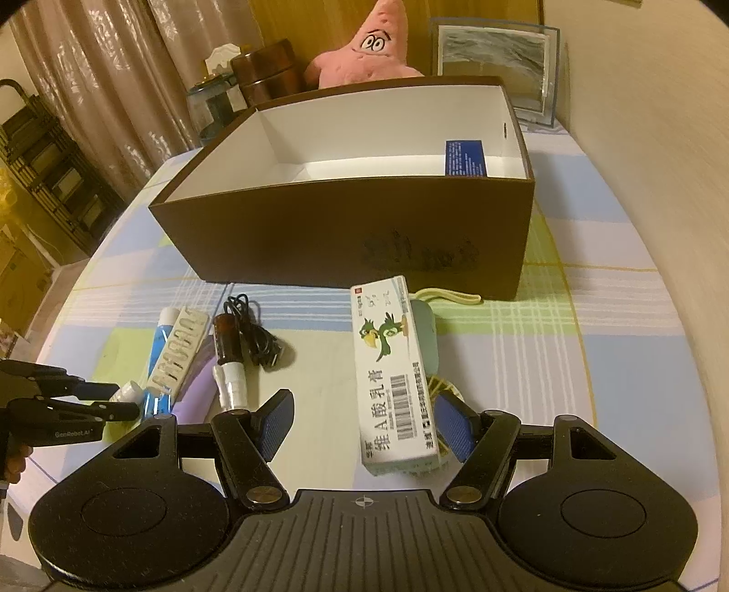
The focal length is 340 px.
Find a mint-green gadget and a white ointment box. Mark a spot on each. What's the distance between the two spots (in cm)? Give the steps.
Mint-green gadget: pixel (426, 319), depth ≈ 25.3 cm
White ointment box: pixel (392, 373), depth ≈ 19.2 cm
Gap across the image ≈ 4.3 cm
Depth gap = 25.3 - 19.2 = 6.1 cm
Distance = √(gap across the image² + depth gap²) = √(4.3² + 6.1²) = 7.5 cm
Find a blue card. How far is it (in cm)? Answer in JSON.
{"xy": [462, 157], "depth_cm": 29.8}
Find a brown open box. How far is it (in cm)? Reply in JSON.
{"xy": [342, 237], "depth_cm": 26.2}
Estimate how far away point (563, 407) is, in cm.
21.2
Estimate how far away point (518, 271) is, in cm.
24.2
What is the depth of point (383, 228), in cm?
24.3
